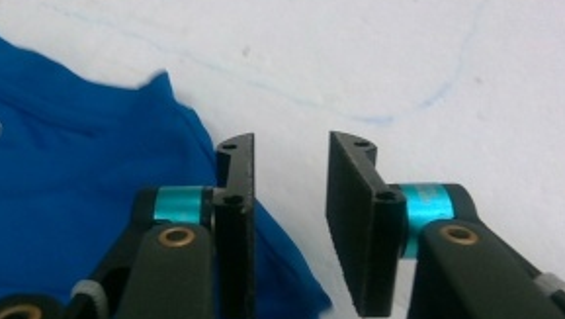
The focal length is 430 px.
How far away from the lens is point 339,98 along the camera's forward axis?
157 mm

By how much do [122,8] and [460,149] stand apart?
150 millimetres

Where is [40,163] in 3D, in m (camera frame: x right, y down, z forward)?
(-0.082, 0.001, 0.137)

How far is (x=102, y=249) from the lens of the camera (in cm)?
12.1

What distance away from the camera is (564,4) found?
0.588ft

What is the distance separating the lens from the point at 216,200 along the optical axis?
7.9 centimetres

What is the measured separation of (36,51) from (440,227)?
0.166 meters

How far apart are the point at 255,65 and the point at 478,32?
3.45 inches

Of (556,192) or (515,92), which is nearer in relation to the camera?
(556,192)

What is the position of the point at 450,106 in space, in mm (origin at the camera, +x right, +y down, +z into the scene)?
(59, -18, 154)

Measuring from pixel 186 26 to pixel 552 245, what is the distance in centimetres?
15.2

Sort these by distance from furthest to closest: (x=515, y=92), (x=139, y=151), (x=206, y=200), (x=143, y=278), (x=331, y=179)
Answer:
(x=515, y=92), (x=139, y=151), (x=331, y=179), (x=206, y=200), (x=143, y=278)

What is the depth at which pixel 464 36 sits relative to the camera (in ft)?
0.562

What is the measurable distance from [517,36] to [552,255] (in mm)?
88

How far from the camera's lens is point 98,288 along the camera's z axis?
63mm

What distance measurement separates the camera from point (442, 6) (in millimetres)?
180

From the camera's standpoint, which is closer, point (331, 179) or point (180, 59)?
point (331, 179)

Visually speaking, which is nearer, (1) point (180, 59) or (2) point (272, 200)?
(2) point (272, 200)

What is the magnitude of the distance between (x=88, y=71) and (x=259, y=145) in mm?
78

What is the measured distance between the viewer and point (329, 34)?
0.173 meters

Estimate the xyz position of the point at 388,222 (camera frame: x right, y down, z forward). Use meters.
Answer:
(0.019, 0.012, 0.081)

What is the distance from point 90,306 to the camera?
6.1cm

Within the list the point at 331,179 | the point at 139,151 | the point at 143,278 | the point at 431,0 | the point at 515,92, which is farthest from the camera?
the point at 431,0
